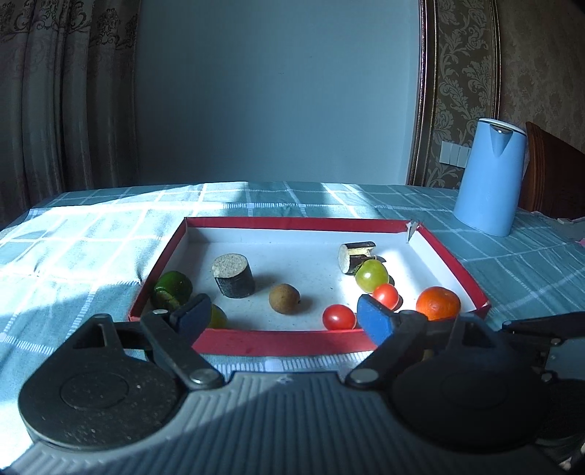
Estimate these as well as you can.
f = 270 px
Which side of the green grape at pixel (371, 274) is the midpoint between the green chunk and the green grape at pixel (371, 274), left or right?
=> left
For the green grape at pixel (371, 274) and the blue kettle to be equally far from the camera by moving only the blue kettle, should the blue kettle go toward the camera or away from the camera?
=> toward the camera
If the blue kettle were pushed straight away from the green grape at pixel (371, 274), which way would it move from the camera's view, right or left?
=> right
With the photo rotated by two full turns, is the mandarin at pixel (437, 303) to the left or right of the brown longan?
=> right
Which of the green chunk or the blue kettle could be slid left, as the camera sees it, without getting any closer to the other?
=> the green chunk
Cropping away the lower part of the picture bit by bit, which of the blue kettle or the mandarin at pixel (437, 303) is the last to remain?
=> the blue kettle
